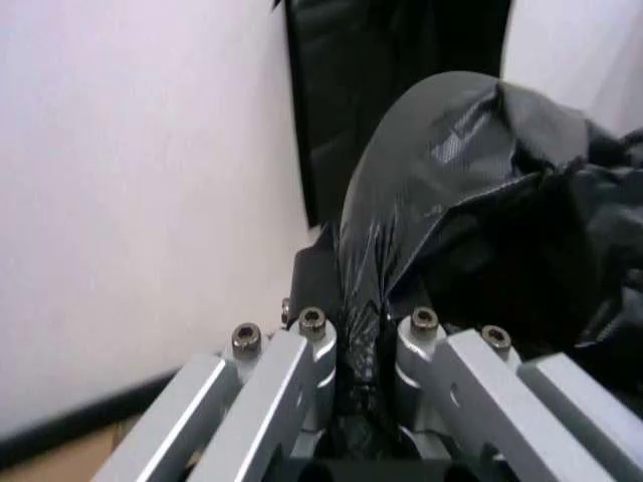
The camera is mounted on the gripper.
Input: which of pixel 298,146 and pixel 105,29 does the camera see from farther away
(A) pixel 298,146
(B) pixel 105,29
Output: A
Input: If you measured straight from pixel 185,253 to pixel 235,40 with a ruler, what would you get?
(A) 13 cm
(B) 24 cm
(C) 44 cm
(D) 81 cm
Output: B
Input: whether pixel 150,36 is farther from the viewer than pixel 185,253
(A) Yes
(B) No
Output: B
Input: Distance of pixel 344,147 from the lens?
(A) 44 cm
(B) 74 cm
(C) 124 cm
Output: A
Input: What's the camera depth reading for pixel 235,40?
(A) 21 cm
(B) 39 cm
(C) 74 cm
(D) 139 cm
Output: B
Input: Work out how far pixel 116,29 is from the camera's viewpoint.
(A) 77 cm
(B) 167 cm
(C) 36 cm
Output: C
